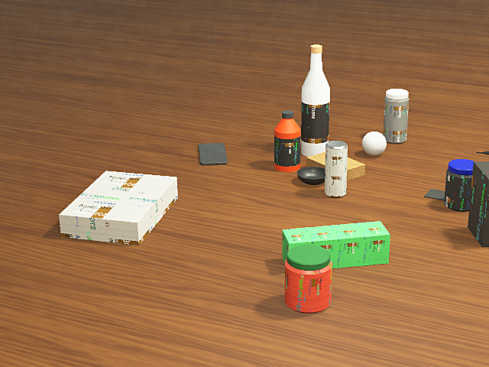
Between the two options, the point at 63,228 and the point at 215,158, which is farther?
the point at 215,158

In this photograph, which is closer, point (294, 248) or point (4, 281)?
point (294, 248)

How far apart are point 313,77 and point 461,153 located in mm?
467

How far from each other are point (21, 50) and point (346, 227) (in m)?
2.136

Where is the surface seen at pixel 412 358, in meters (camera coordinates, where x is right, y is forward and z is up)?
(0.291, 1.567, -0.303)

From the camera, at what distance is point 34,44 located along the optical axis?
3.707 m

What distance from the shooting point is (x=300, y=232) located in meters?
1.882

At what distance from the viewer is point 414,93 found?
3.003m

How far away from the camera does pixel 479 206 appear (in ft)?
6.426

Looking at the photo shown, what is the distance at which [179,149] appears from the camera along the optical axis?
2544 mm

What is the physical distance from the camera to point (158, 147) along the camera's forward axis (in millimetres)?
2563

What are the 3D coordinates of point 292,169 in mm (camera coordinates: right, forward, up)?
(126, 2374, 37)

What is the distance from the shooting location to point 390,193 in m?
2.232

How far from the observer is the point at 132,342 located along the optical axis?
1625 millimetres

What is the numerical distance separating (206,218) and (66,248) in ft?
1.099

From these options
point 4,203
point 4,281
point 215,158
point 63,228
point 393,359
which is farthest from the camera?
point 215,158

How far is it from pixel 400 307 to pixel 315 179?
1.970ft
